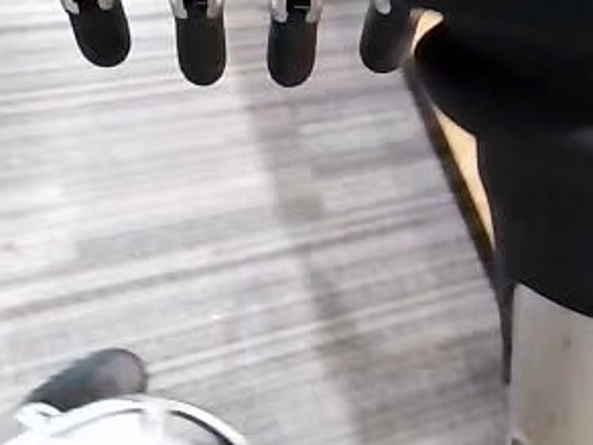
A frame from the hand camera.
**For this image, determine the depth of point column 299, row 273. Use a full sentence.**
Point column 299, row 273 lies at roughly 65.6cm from the camera.

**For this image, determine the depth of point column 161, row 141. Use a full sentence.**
Point column 161, row 141 lies at roughly 66.7cm from the camera.

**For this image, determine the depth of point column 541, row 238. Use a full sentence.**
Point column 541, row 238 lies at roughly 7.1cm from the camera.

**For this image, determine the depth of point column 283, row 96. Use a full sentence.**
Point column 283, row 96 lies at roughly 72.9cm from the camera.

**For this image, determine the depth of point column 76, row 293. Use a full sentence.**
Point column 76, row 293 lies at roughly 58.8cm from the camera.

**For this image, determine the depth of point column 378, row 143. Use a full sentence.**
Point column 378, row 143 lies at roughly 74.3cm from the camera.

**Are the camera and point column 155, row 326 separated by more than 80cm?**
no

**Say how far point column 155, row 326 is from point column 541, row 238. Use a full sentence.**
The segment joining point column 155, row 326 and point column 541, row 238 has a length of 56.1cm.

